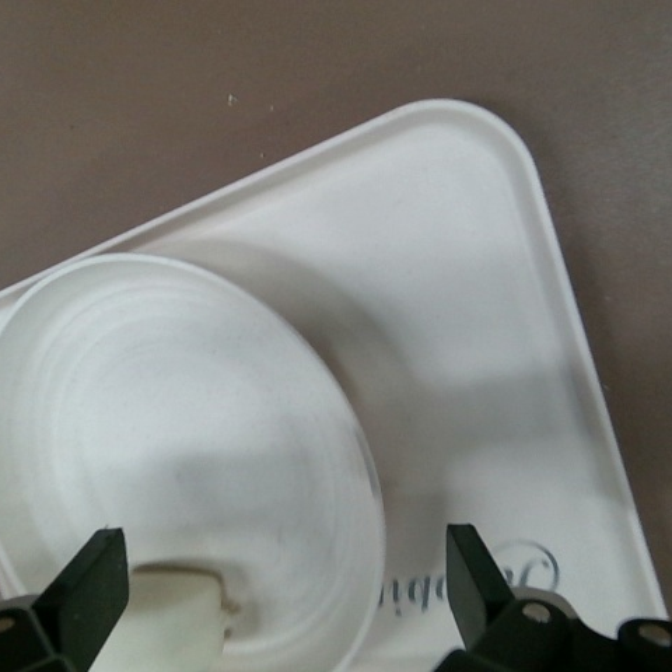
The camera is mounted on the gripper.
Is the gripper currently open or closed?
The gripper is open.
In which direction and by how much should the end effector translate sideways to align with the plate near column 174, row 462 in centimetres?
5.5 centimeters left.
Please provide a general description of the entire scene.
A round white dish rests on a pale tray with rounded corners, which lies on a brown surface. A pale object sits in the dish near the lower edge of the view, and dark lettering is visible on the tray. Two black gripper fingers extend into the view from the bottom.
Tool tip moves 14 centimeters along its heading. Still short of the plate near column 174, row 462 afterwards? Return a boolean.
False
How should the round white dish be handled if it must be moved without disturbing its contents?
Keep it level and move slowly.
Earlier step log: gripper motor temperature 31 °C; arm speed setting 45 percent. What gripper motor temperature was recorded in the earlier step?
The recorded gripper motor temperature was 31 °C.
